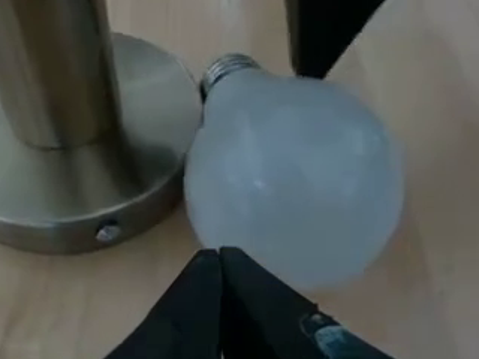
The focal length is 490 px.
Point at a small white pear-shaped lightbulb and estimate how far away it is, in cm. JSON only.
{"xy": [292, 175], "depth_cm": 12.2}
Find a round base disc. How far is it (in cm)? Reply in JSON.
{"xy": [53, 199], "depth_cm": 15.8}
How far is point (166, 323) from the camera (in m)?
0.07
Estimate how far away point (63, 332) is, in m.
0.15
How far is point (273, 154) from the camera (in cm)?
12.4
